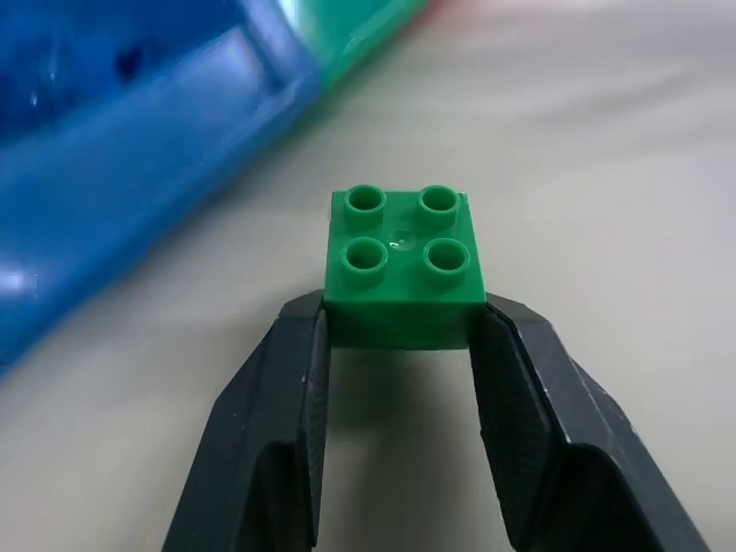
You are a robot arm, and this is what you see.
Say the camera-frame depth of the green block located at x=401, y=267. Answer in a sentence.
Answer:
It's 9.3 cm away.
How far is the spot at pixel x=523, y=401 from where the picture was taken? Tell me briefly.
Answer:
Close to 6.7 cm.
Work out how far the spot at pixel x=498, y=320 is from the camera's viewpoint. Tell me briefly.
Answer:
Looks like 8.1 cm.
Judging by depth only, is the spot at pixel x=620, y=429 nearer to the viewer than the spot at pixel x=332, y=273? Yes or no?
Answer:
Yes.
